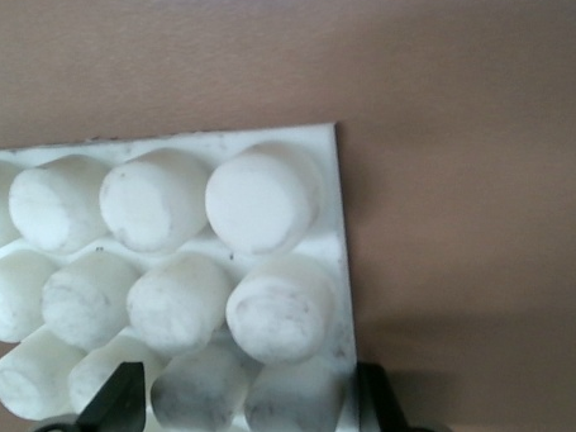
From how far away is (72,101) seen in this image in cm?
14.7

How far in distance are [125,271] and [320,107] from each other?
79 millimetres

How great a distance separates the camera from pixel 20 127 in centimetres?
15.6

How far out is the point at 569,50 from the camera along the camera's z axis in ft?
0.351

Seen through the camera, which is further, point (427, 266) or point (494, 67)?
point (427, 266)

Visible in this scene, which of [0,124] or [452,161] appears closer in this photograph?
[452,161]

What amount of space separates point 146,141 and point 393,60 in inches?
2.84

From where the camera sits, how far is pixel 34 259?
6.25 inches

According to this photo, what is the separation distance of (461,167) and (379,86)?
0.029 metres

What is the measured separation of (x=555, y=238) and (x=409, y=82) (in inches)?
2.08

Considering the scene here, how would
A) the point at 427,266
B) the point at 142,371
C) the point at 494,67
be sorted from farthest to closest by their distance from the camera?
1. the point at 142,371
2. the point at 427,266
3. the point at 494,67

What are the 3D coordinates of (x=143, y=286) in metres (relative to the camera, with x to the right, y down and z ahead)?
(-0.041, 0.020, 0.138)

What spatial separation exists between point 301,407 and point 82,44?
11.9cm

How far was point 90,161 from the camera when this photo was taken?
14.5 centimetres

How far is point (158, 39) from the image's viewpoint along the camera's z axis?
133mm

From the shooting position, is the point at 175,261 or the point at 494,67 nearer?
the point at 494,67

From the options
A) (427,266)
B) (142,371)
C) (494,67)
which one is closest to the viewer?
(494,67)

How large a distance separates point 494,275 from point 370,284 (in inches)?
1.30

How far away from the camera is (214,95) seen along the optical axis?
134 mm

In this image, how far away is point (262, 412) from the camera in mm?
136

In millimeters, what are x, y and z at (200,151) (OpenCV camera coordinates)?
(-24, -18, 136)

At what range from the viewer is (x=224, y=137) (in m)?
0.133

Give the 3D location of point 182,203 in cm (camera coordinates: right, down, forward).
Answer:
(-2.8, -0.3, 12.9)
